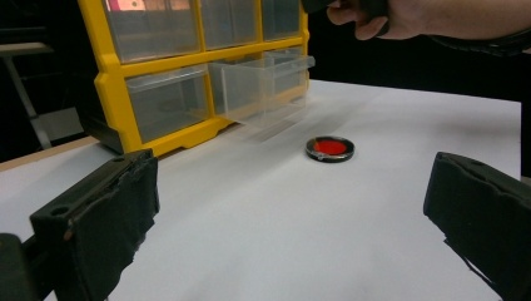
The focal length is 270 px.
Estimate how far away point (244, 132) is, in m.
0.42
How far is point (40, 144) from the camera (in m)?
1.37
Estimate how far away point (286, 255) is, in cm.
20.2
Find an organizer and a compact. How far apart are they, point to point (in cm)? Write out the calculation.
Organizer: at (203, 60), depth ≈ 36.9 cm
Compact: at (331, 149), depth ≈ 33.7 cm
Gap across the image ≈ 20.5 cm
Depth gap = 36.9 − 33.7 = 3.2 cm
Total distance = √(gap across the image² + depth gap²) = √(20.5² + 3.2²) = 20.7 cm
